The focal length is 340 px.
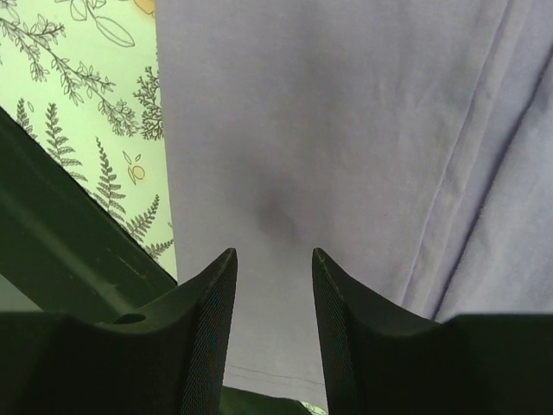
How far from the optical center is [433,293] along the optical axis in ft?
0.570

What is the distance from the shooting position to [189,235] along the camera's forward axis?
0.639ft

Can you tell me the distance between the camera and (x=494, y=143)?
137 millimetres

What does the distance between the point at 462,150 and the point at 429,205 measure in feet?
0.090

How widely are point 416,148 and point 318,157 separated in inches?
1.66

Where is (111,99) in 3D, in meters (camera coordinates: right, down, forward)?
(-0.083, -0.056, 0.169)

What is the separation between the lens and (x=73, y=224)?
213 mm

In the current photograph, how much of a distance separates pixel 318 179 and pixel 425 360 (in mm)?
124

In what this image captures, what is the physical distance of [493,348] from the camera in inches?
1.24

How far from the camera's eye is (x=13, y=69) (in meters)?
0.174

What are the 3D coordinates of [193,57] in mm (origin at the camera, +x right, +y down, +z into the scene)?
(-37, -68, 150)

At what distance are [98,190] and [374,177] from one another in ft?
0.505

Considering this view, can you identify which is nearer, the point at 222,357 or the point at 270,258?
the point at 222,357

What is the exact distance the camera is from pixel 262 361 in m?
0.228

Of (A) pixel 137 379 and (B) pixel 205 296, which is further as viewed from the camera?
(B) pixel 205 296

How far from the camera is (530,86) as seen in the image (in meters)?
0.125

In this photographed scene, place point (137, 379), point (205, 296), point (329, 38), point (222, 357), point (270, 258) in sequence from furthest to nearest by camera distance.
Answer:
point (270, 258) > point (329, 38) > point (222, 357) > point (205, 296) > point (137, 379)

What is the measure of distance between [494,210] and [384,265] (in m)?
0.056

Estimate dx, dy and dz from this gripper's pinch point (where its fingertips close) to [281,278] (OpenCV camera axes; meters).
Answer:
(0.004, 0.019, 0.043)

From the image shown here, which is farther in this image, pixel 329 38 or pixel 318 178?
pixel 318 178

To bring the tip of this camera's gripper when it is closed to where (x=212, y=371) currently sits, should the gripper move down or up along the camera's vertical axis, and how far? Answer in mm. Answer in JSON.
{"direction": "down", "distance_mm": 25}

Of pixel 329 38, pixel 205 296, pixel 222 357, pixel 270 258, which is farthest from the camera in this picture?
pixel 270 258

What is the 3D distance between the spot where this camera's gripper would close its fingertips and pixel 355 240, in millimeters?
47

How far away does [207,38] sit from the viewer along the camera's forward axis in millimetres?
145

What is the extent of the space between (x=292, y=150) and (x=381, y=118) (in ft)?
0.135

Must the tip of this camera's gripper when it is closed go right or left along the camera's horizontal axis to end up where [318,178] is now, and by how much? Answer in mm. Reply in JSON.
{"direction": "right", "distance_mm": 21}

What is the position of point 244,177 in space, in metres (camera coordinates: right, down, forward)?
(-0.016, -0.017, 0.170)
